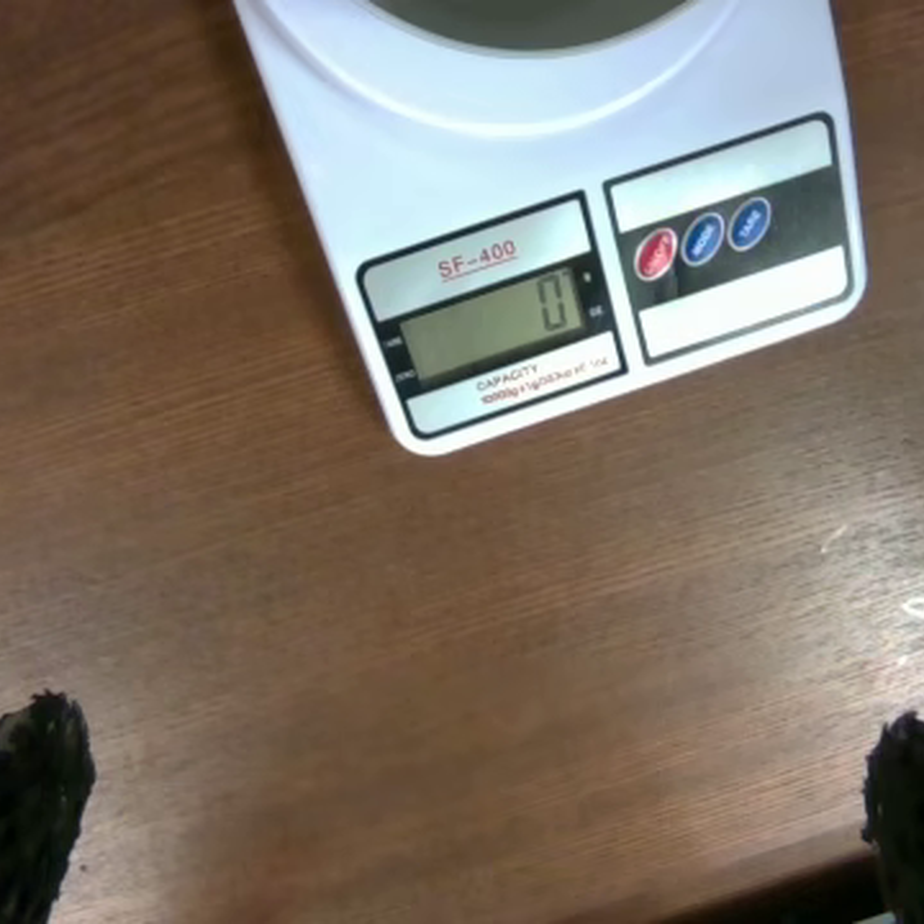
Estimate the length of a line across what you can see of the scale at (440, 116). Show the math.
Physical span ~ 15.3 cm
Edges: (320, 235), (840, 59)
Apparent span = sqrt((840 - 320)**2 + (235 - 59)**2) = 549 px
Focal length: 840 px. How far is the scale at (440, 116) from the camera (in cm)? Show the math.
Depth = focal length * physical span / apparent span = 840 * 15.3 / 549 = 23.4 cm
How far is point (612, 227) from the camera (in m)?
0.238
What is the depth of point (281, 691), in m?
0.288
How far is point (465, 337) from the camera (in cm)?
24.4
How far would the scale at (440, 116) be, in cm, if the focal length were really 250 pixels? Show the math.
Depth = focal length * physical span / apparent span = 250 * 15.3 / 549 = 7.0 cm
